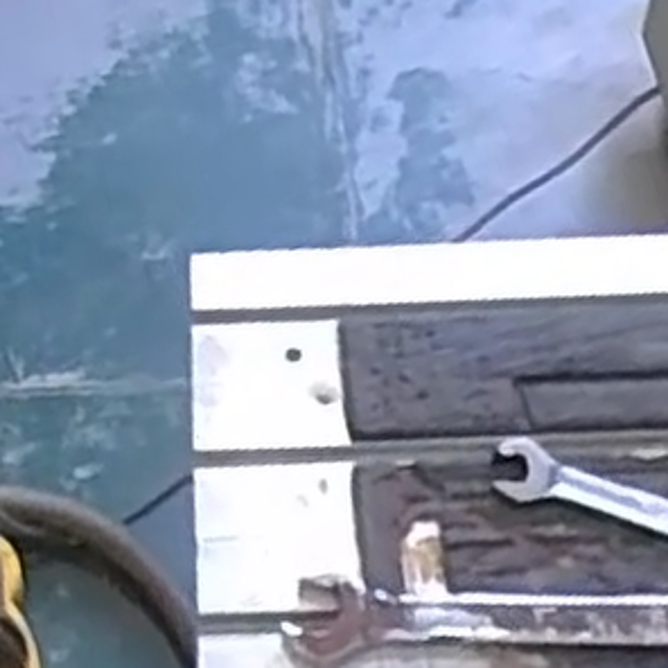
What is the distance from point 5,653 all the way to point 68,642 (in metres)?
0.249

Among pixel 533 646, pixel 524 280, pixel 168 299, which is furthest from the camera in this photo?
pixel 168 299

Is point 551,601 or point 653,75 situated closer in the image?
point 551,601

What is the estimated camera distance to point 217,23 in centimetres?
223.5

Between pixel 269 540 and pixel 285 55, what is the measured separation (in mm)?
1483

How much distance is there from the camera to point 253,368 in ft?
2.910

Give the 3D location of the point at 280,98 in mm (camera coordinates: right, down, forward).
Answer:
(-76, -340, 2147)

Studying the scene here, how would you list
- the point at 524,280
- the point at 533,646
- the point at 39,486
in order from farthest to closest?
the point at 39,486
the point at 524,280
the point at 533,646

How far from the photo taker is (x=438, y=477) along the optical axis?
2.776ft

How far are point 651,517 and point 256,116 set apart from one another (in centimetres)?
138.9

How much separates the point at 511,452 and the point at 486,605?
9.5 cm

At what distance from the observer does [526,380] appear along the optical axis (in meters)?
0.880

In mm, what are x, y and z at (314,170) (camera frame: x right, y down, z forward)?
(-26, -225, 2055)

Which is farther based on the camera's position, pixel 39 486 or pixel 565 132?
pixel 565 132

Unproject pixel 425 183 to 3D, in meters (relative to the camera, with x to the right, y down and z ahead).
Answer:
(0.125, -0.206, 2.060)

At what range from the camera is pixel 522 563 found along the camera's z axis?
814 mm

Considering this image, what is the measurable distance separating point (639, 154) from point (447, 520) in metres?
1.298

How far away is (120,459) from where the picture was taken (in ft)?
5.772

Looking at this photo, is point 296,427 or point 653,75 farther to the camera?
point 653,75

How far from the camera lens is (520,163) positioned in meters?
2.044

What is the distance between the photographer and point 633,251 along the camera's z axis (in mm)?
943

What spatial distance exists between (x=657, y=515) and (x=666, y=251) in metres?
0.192

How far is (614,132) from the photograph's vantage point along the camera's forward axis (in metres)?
2.027
